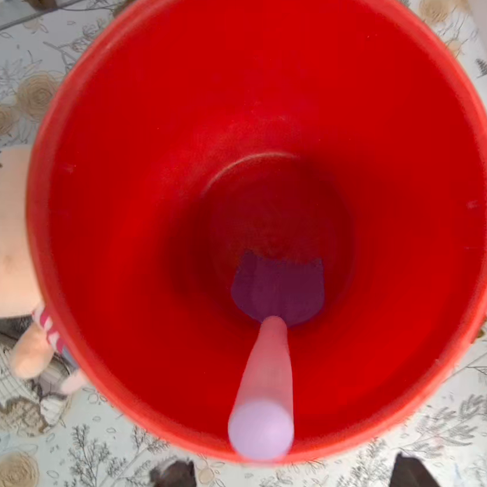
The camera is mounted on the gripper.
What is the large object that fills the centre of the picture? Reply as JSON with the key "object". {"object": "red bucket"}
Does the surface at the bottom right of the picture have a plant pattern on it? Yes, it does.
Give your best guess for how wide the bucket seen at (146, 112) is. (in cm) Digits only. 20.9
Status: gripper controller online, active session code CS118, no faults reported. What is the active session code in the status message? The active session code is CS118.
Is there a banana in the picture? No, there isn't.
